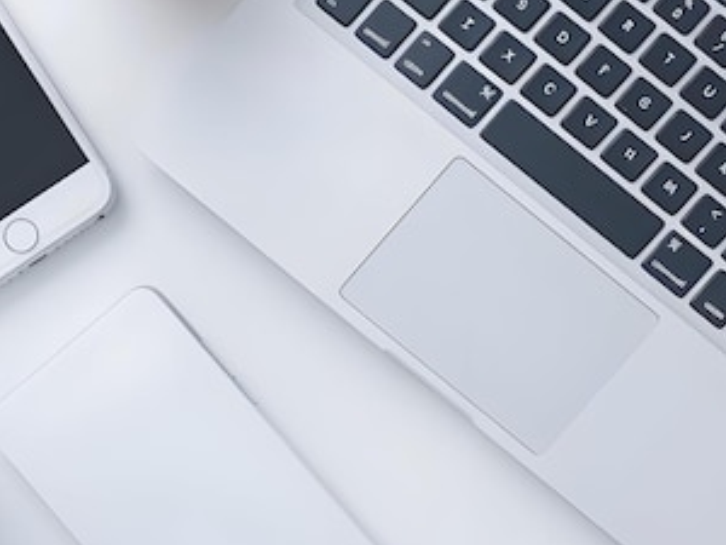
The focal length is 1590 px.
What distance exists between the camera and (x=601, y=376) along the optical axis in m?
0.75

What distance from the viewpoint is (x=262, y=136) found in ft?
2.52

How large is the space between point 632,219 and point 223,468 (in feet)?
0.74

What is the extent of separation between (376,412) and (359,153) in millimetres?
126

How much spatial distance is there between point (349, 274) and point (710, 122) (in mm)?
183

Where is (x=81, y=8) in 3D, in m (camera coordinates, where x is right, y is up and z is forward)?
(-0.14, 0.13, 0.80)

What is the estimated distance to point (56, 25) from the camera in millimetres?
802

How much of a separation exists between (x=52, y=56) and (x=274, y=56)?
12 centimetres

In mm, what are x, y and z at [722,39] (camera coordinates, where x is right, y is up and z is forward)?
(168, 108, 755)

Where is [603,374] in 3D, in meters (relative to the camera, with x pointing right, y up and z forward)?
(0.11, -0.05, 0.75)

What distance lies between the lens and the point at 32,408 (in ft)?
2.52

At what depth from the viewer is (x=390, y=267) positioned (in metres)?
0.76

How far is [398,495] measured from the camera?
0.77m

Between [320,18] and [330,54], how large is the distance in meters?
0.02

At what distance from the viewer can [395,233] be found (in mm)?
763

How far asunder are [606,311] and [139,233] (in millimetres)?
232

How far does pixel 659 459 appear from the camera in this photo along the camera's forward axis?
2.46 feet

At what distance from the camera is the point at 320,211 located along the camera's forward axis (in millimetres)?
765
